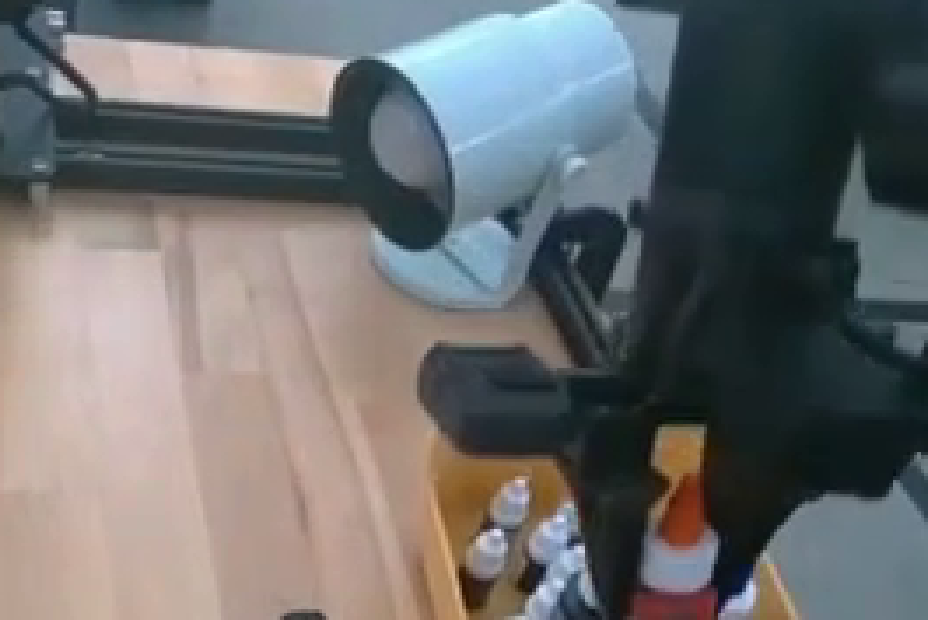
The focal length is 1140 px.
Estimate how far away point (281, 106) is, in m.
0.795
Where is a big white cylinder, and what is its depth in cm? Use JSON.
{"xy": [492, 92], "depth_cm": 60.6}
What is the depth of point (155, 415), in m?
0.588
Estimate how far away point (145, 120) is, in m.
0.736
